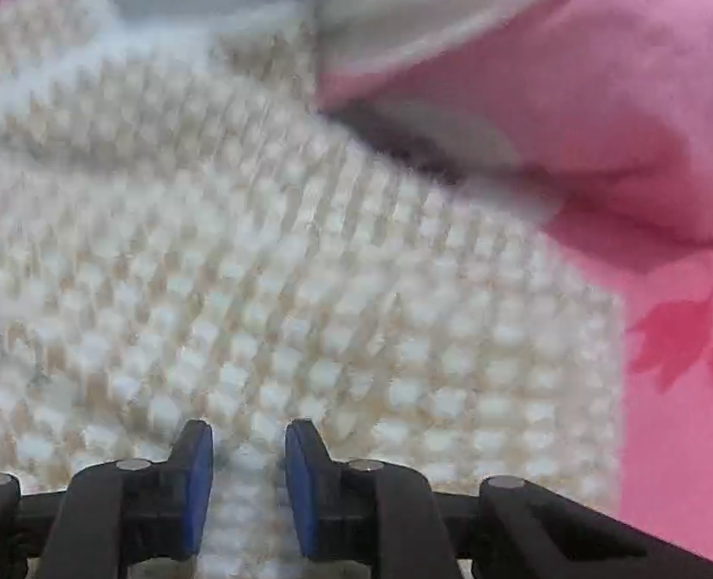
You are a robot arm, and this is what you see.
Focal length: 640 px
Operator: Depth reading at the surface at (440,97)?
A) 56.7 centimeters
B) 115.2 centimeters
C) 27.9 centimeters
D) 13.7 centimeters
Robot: C
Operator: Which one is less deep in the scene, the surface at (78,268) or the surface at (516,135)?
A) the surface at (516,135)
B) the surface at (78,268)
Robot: B
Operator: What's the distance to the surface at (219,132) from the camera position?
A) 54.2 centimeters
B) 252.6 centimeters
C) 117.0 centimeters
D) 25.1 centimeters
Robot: D
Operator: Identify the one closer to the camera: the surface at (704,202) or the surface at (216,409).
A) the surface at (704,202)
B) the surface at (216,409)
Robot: B
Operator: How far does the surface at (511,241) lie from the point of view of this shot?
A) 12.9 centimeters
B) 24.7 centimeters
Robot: B
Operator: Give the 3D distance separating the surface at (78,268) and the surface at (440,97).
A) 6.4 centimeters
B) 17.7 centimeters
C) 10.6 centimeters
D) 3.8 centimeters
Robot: B
